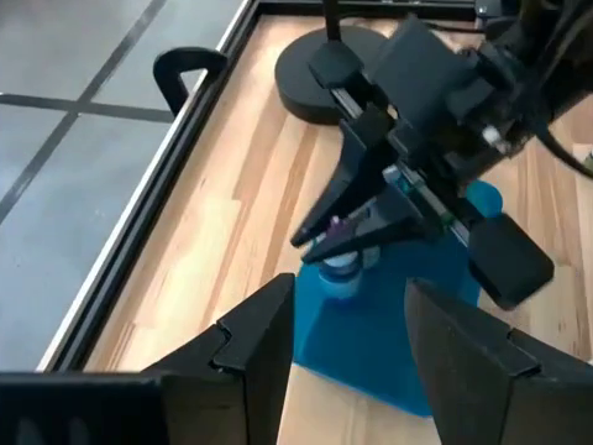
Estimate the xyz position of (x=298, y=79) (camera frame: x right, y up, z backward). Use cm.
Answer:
(0.3, 16.8, -47.2)

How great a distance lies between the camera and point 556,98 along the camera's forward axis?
0.197m

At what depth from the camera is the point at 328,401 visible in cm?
30.8

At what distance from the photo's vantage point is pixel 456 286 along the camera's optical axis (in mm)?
336

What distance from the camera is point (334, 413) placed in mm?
303

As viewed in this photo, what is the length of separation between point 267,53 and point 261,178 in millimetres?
214

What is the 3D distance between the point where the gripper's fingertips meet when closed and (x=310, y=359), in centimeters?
23.4

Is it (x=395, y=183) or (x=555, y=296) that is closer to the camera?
(x=395, y=183)

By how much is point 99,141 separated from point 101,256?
1.643 meters

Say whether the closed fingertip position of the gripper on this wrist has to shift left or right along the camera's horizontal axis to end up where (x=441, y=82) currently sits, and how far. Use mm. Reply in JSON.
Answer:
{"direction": "right", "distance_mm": 41}

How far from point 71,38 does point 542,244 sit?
2.707 meters

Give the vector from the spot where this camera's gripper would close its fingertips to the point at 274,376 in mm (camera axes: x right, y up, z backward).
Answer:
(-21, -8, 34)

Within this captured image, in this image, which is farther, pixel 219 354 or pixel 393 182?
pixel 393 182

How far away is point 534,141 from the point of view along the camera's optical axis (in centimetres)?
40.4

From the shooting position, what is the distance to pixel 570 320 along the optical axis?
0.306 m

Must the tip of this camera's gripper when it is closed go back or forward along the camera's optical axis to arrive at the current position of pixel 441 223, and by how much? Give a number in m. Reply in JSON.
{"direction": "forward", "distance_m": 0.096}

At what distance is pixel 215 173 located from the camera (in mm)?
451

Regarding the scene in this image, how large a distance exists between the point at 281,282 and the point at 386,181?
0.529 feet

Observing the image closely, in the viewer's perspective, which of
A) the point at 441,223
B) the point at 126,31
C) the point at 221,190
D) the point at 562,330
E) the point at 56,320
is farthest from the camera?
the point at 126,31

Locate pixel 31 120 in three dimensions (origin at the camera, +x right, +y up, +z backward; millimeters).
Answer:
(-1270, 490, -1992)

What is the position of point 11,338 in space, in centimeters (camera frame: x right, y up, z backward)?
(-94.8, -38.6, -138.0)

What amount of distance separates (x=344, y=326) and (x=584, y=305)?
19.9cm

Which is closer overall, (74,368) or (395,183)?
(395,183)

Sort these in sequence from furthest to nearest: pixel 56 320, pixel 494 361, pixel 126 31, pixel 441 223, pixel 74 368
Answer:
pixel 126 31 > pixel 56 320 > pixel 74 368 > pixel 441 223 > pixel 494 361

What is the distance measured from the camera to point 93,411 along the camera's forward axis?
0.035 meters

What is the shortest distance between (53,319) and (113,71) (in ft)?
4.347

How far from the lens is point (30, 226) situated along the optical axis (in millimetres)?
1629
